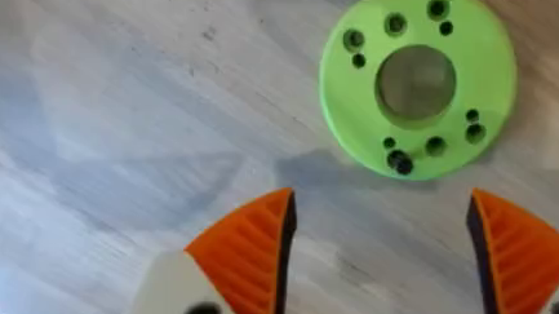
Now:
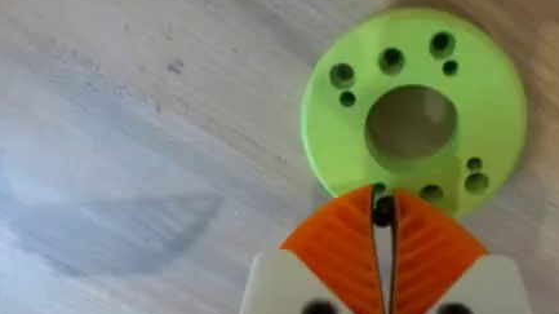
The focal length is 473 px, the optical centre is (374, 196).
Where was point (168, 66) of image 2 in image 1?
[202, 33]
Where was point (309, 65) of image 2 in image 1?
[324, 31]
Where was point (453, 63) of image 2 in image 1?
[449, 24]
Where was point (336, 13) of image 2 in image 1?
out of view
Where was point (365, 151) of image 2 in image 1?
[376, 108]
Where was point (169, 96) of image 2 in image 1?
[202, 60]
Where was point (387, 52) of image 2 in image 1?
[392, 16]
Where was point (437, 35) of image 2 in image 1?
[433, 0]
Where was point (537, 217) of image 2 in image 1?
[526, 179]
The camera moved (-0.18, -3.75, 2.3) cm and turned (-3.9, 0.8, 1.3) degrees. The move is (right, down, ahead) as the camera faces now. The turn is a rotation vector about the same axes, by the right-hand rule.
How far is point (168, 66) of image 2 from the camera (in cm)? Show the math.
In image 1: (202, 33)
Lens distortion: small
Without the rotation = (202, 33) rotated by (3.9, -0.8, -1.3) degrees = (186, -1)
Shift in y = -1 - 66 = -67 px
Pixels from centre = -1 - 196 = -197 px
Depth = (focal length * move down - pixels from centre * move ahead) / shift = (473 * (-3.75) - (-197) * 2.3) / (-67) = (-1773.75 - (-453.1)) / (-67) = -1320.65 / (-67) = 19.7 cm
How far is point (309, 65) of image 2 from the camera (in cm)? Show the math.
In image 1: (324, 31)
Lens distortion: small
Without the rotation = (324, 31) rotated by (3.9, -0.8, -1.3) degrees = (312, -5)
Shift in y = -5 - 65 = -70 px
Pixels from centre = -5 - 196 = -201 px
Depth = (focal length * move down - pixels from centre * move ahead) / shift = (473 * (-3.75) - (-201) * 2.3) / (-70) = (-1773.75 - (-462.3)) / (-70) = -1311.45 / (-70) = 18.7 cm
